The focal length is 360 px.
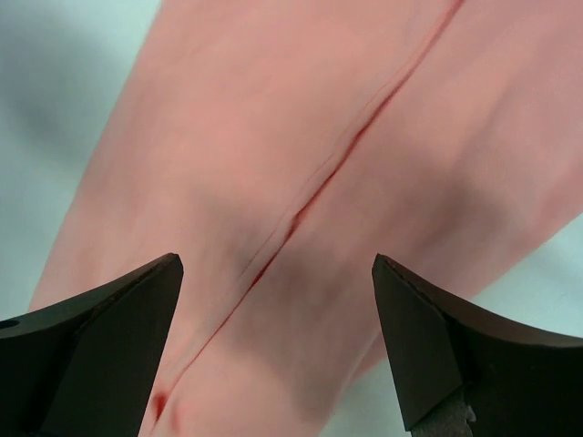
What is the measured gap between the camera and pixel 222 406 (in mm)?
240

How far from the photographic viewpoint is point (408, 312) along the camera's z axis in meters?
0.107

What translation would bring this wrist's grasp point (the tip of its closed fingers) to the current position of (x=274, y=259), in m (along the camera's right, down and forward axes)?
(-0.003, 0.004, 0.051)

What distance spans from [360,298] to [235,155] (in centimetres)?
10.1

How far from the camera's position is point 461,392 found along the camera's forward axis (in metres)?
0.075

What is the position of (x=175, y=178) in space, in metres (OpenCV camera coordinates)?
(-0.068, -0.027, 0.209)

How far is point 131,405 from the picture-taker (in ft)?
0.344

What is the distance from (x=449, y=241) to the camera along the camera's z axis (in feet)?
0.547

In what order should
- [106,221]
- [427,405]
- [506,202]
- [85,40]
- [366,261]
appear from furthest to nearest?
[106,221] → [85,40] → [366,261] → [506,202] → [427,405]

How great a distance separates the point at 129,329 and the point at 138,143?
5.58 inches

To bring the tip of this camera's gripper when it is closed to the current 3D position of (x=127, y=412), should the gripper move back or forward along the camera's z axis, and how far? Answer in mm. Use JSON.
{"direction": "back", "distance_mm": 48}

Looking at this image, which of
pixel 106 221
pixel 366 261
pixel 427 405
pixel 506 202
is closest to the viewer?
pixel 427 405

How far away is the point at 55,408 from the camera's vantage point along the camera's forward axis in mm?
71

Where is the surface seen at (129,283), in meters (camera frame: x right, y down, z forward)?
(-0.049, 0.018, 0.106)

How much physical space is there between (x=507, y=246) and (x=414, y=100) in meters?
0.078

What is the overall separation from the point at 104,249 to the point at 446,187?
217 millimetres

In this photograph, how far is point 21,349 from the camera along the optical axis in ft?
0.202

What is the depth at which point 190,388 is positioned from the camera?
0.245m

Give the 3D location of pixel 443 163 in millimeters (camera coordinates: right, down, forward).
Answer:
(68, -27, 160)

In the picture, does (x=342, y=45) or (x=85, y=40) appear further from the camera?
(x=85, y=40)

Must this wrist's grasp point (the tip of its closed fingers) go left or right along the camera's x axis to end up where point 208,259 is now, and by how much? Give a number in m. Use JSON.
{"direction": "left", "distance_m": 0.044}

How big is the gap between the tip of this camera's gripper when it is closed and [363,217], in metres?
0.054

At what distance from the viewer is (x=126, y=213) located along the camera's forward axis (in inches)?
8.97

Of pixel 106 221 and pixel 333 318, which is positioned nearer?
pixel 333 318

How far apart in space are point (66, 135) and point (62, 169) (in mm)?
24

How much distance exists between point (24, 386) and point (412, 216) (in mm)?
153

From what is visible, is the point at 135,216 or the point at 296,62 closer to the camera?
the point at 296,62
